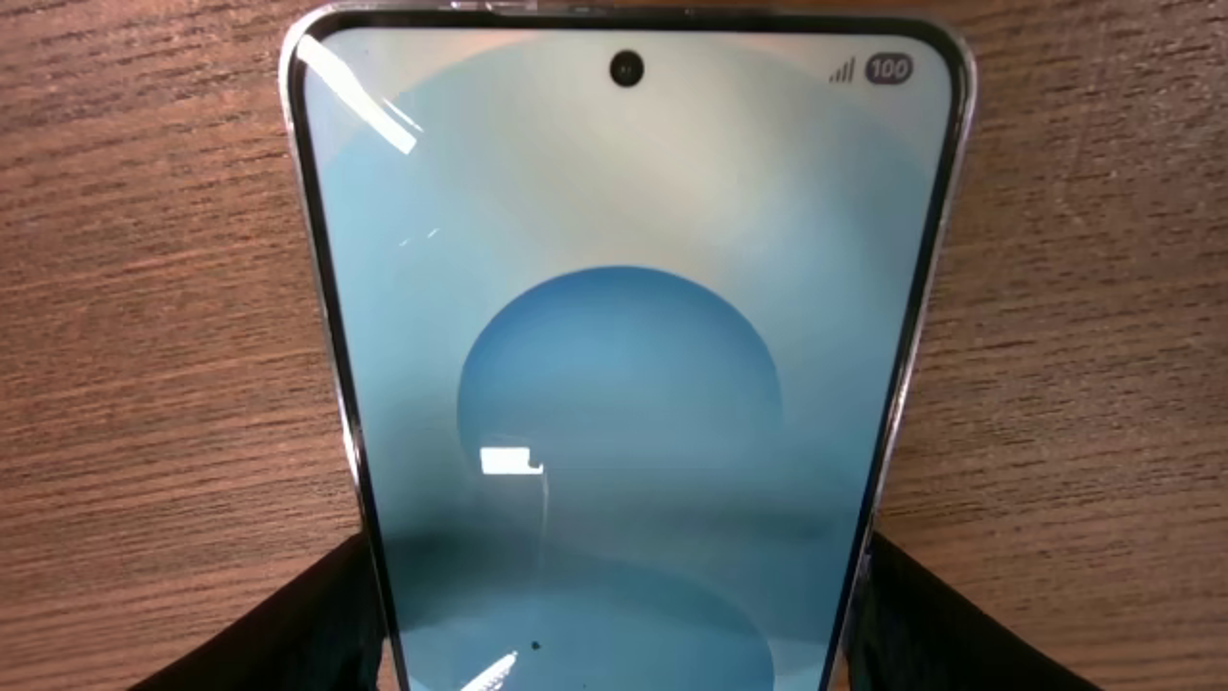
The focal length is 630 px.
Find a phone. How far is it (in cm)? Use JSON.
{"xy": [628, 190], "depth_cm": 6.6}
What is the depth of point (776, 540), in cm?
8.4
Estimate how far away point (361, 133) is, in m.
0.064
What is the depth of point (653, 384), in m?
0.075
